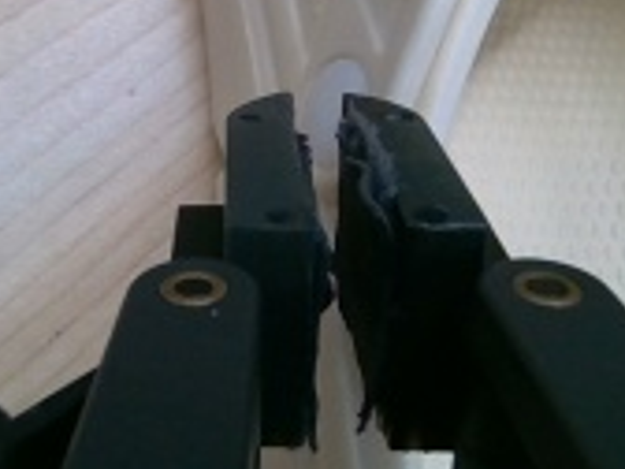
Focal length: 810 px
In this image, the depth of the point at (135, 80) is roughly 16.2 centimeters.
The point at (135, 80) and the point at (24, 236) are 3.9 centimeters apart.
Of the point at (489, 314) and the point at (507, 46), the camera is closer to the point at (489, 314).
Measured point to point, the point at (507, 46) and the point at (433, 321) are 13.1 centimeters apart.
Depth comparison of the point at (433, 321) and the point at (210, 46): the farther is the point at (210, 46).
